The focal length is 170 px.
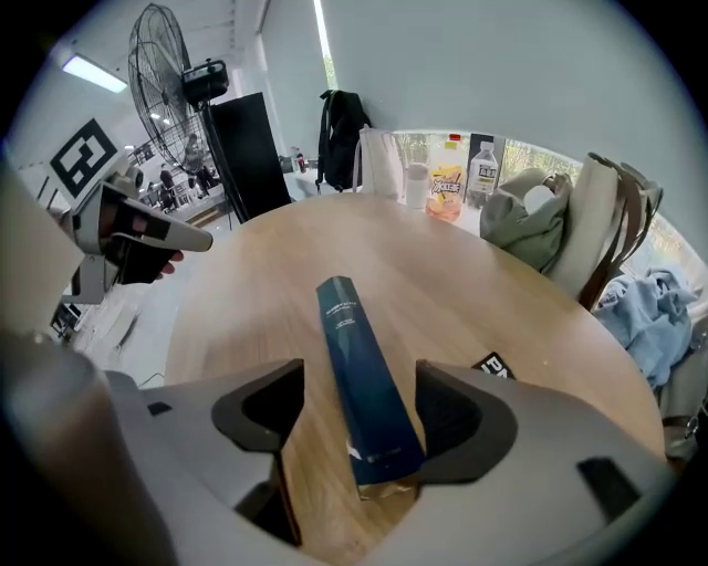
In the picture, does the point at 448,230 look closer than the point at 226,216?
Yes

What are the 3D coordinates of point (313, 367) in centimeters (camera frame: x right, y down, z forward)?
(-3.7, 7.0, 12.8)

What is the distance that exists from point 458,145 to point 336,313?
1.518ft

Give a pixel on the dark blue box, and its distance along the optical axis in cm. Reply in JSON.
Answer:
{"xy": [356, 364], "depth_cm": 11.5}

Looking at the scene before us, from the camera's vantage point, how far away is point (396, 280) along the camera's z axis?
0.620ft

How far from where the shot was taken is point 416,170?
407 mm

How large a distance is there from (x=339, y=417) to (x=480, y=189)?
46.6cm

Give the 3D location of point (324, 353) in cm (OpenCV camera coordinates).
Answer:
(-2.9, 6.0, 13.7)

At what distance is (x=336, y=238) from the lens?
0.276 m

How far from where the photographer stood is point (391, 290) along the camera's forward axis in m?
0.179

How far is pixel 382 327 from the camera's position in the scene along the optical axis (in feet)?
0.488

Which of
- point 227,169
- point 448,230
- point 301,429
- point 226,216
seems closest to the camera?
point 301,429

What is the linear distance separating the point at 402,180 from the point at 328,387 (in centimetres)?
54.5

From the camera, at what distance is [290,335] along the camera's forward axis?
0.501 ft

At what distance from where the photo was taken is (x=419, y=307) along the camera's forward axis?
0.158 meters

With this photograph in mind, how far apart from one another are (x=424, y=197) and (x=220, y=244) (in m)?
0.568

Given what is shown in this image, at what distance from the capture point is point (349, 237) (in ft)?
0.895

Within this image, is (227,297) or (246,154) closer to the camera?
(227,297)
